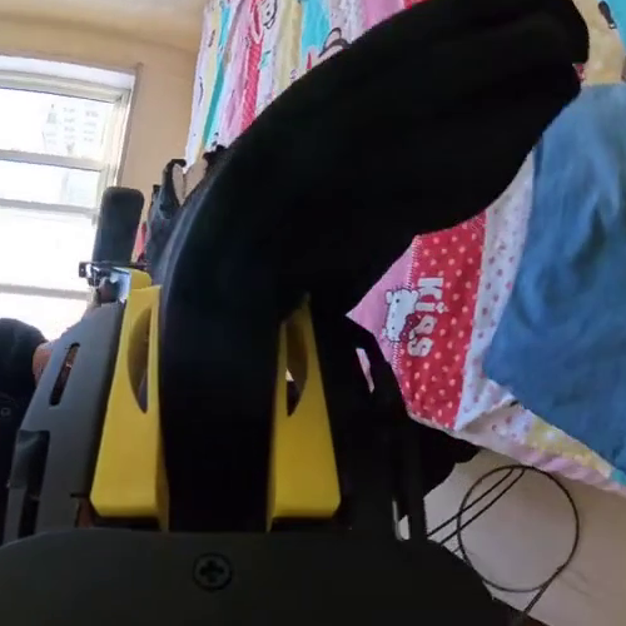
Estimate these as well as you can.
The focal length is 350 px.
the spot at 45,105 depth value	132.6 cm
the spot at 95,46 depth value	126.8 cm
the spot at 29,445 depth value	5.5 cm
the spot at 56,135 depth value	139.1 cm
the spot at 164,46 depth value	147.1 cm
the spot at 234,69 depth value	94.4 cm
